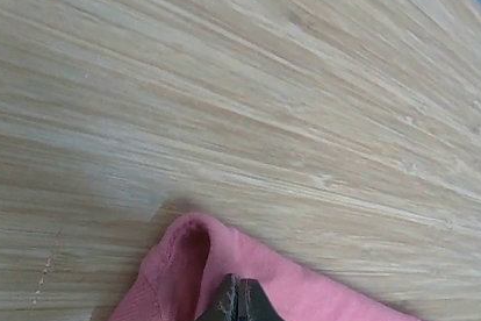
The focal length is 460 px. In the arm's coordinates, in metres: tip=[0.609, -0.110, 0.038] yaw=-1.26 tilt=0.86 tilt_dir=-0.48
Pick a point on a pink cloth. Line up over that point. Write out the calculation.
Pink cloth: at (199, 249)
Where the gripper would land: (222, 275)
Gap right in the image ≈ -0.008 m
Gap up in the image ≈ 0.010 m
Image right, in the arm's axes = (cos(yaw), sin(yaw)) = (cos(-1.26), sin(-1.26)) = (0.306, -0.952)
Image up, in the arm's axes = (-sin(yaw), cos(yaw)) = (0.952, 0.306)
Move = gap right · image right + gap up · image up = -0.008 · (0.306, -0.952) + 0.010 · (0.952, 0.306) = (0.007, 0.011) m
Target = tip + move = (0.609, -0.110) + (0.007, 0.011) = (0.616, -0.099) m
Distance to move = √(0.007² + 0.011²) = 0.013 m
Lined up before the move (within 0.02 m)? 0.013 < 0.02, so yes
